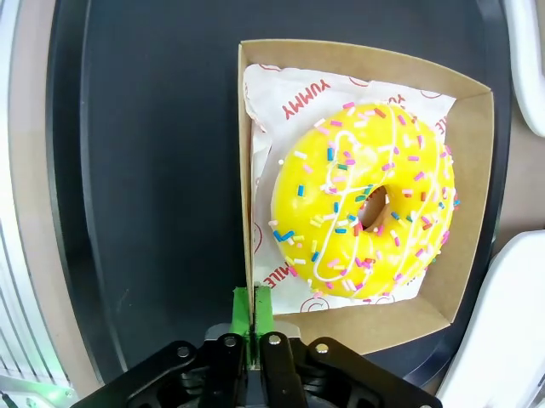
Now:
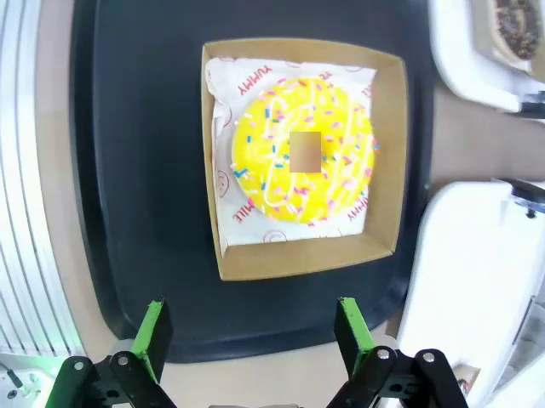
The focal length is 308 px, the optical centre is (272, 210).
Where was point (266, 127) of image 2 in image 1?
[327, 174]
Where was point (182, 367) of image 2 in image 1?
out of view
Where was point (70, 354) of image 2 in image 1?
[69, 382]
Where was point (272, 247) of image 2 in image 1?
[311, 318]
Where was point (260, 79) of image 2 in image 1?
[313, 98]
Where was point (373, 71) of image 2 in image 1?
[453, 100]
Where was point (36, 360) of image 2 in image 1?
[32, 385]
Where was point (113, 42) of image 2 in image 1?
[109, 38]
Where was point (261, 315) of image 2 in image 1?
hidden
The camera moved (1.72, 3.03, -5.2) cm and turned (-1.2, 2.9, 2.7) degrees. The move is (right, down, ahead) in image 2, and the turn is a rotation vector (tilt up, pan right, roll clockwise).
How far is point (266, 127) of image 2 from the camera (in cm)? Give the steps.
Match in image 1: (327, 174)
Lens distortion: small
With the camera's turn undone = (327, 174) rotated by (1.2, -2.9, -2.7) degrees = (309, 166)
Shift in x = 309 − 266 = 43 px
Pixels from centre = 309 − 272 = 37 px
Depth = (focal length × move right − pixels from centre × move ahead) ÷ shift = (308 × 1.72 − 37 × (-5.2)) ÷ 43 = (529.76 − (-192.4)) ÷ 43 = 722.16 ÷ 43 = 16.8 cm
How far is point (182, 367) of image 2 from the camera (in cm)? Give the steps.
Match in image 1: out of view, so can't triangulate
Depth ≈ 23.9 cm
